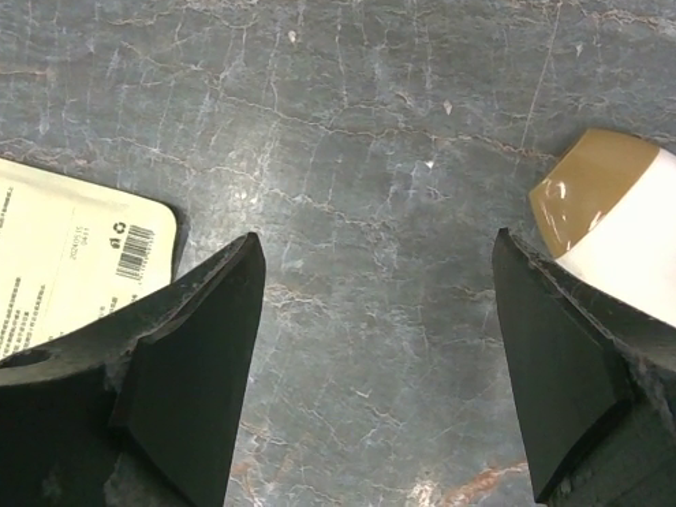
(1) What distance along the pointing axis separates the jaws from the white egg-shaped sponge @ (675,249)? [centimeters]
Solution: 3.1 cm
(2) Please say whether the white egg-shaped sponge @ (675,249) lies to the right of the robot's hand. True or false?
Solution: True
